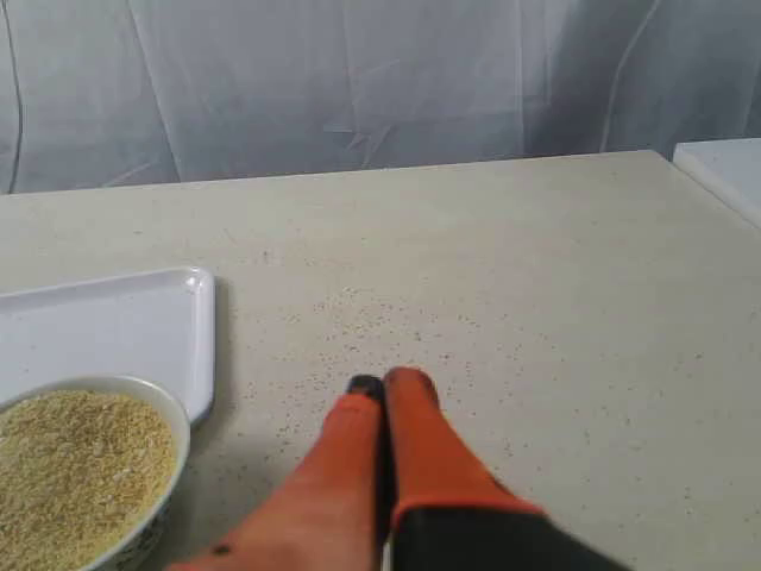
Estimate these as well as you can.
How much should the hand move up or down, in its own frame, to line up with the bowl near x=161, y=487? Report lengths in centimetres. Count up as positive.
-11.3
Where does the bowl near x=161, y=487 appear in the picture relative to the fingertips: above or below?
below
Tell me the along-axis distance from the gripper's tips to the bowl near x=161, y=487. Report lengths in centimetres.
11.2
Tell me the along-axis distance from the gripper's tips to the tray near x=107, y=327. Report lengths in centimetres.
29.9
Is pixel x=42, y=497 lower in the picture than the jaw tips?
yes
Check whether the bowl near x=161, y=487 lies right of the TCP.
no
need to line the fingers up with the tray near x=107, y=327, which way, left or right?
left
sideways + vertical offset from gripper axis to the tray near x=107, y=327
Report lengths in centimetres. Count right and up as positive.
(-20.2, -12.8)
